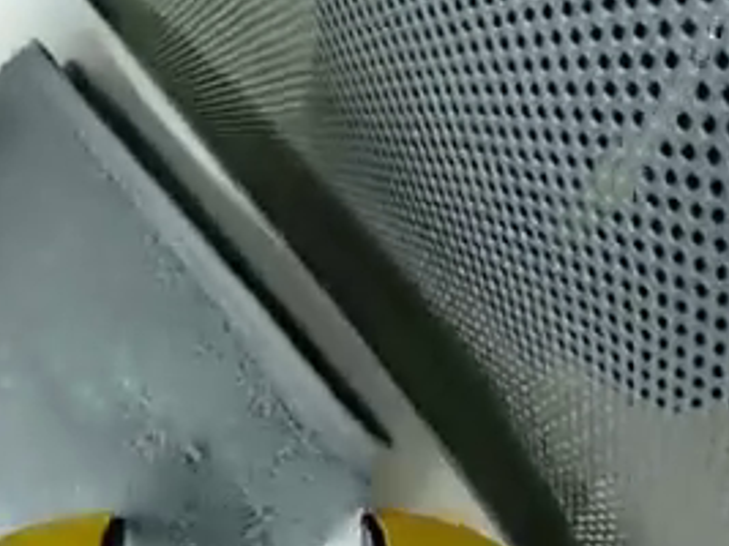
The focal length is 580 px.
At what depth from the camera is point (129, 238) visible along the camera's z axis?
14.6 centimetres

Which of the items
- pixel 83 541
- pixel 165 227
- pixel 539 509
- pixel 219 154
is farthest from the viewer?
pixel 219 154

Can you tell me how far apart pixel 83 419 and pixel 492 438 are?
0.10 m

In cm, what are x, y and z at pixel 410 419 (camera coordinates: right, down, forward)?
(1.2, 3.5, 13.5)

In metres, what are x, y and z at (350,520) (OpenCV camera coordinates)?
(-0.002, 0.058, 0.128)

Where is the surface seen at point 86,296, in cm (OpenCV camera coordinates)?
(-7.6, 0.7, 14.5)

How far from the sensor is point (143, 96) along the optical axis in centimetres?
17.4

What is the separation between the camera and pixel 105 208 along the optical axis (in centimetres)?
14.9

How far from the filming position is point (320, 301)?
0.479 feet

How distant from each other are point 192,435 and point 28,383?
5.4 centimetres

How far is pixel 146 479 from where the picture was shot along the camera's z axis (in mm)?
133

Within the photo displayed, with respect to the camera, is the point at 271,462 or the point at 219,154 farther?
the point at 219,154

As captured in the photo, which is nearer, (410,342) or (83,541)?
(83,541)

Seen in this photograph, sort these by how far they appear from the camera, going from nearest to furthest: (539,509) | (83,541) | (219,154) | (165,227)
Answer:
1. (83,541)
2. (539,509)
3. (165,227)
4. (219,154)

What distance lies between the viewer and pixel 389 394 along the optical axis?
0.14m

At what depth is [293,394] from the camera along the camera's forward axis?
13.3cm

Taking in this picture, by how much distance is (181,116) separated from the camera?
0.17 meters

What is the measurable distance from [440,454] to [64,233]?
0.12 meters

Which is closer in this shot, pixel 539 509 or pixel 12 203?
pixel 539 509

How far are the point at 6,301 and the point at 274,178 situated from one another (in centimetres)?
8.9

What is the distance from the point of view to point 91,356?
0.14 meters

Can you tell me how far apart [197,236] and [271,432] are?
2.11 inches
